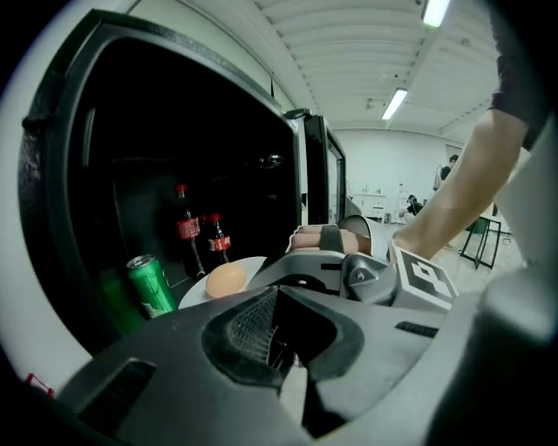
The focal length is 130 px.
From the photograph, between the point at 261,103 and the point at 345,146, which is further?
the point at 345,146

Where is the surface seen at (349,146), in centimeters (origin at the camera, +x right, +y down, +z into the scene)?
(197.5, -210.3, 308.5)

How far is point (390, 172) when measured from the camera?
2.729 metres

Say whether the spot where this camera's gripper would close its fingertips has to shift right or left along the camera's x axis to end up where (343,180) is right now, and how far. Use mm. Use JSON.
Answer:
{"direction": "right", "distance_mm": 295}

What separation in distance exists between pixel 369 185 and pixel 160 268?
4023mm

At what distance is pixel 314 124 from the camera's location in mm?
241

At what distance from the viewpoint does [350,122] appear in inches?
110.09

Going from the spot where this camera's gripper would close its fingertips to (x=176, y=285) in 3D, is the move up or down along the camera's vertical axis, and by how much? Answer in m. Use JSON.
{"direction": "down", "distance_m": 0.115}

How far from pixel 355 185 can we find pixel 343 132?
1.571m

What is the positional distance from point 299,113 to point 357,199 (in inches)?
141.21

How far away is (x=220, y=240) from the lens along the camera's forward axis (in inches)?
12.73

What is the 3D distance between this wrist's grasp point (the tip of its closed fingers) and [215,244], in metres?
0.268

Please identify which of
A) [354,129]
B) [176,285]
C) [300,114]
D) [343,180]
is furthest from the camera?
[354,129]

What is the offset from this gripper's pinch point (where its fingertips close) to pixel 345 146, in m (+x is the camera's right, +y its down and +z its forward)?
(1.880, -2.168, 3.017)

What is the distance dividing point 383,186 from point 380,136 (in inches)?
56.46

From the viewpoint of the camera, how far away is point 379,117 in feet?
7.382

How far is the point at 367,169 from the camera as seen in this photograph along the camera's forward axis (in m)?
2.987

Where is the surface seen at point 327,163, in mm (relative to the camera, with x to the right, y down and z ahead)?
(109, -131, 265)

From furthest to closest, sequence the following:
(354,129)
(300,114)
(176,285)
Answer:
(354,129) > (176,285) > (300,114)

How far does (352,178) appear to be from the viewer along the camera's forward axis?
125.60 inches

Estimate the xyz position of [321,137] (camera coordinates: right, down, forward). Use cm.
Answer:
(9.3, -18.4, 24.6)

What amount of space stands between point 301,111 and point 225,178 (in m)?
0.246

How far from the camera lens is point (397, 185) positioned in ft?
8.834

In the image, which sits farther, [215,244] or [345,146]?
[345,146]

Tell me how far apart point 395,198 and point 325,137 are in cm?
392.1

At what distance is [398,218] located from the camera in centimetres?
276.0
